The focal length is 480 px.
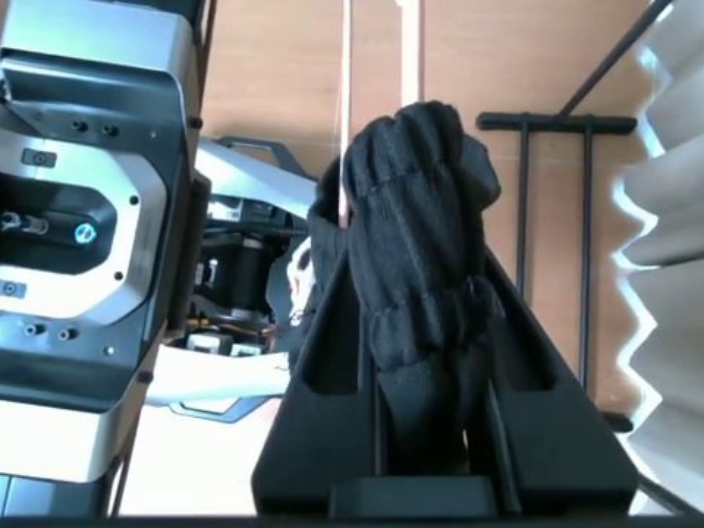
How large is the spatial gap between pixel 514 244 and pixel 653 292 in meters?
0.333

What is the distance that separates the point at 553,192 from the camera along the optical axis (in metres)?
1.189

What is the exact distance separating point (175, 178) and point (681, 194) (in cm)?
104.1

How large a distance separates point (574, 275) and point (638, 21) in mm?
602

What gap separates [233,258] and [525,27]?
0.987 m

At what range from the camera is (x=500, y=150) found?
3.992 ft

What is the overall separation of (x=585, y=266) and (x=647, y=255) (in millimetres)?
151

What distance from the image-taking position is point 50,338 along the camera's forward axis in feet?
1.289

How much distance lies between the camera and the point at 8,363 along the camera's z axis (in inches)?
15.20

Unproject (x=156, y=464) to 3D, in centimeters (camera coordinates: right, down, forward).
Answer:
(-50.5, 52.1, 124.6)

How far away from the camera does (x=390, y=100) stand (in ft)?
4.118

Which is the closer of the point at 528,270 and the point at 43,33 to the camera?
the point at 43,33

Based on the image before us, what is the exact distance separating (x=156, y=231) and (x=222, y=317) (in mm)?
703

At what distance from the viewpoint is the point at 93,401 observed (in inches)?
14.69

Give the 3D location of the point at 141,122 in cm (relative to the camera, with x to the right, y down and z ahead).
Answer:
(-17.5, -11.9, 40.4)

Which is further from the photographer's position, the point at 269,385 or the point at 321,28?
the point at 321,28

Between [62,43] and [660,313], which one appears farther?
[660,313]

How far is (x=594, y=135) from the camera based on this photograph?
46.85 inches

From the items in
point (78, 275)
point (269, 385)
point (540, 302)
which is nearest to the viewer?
point (78, 275)

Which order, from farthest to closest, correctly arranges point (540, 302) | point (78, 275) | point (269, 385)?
point (540, 302)
point (269, 385)
point (78, 275)

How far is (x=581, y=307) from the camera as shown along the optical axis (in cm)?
115.4

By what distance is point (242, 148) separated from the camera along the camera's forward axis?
105.1 cm

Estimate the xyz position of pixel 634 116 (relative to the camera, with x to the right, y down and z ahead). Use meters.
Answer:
(0.737, -0.384, 1.179)
